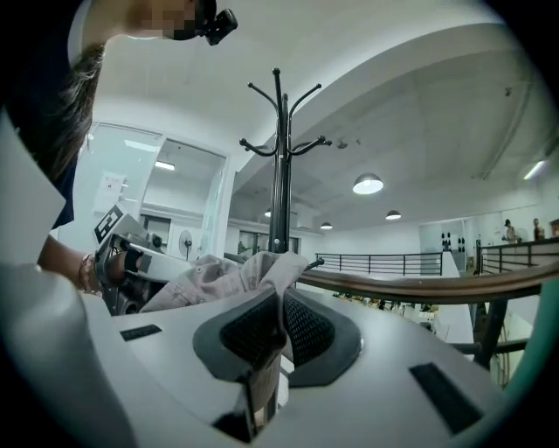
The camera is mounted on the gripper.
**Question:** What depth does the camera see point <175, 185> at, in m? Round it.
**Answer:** 3.33 m.

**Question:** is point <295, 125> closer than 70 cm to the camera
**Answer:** No.

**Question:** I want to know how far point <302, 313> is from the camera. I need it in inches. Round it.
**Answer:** 3 in.

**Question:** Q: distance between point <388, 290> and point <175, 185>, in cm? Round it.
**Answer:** 484 cm.

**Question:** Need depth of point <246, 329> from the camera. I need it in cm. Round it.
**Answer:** 7 cm.

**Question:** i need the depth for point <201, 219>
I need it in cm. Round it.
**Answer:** 393 cm.

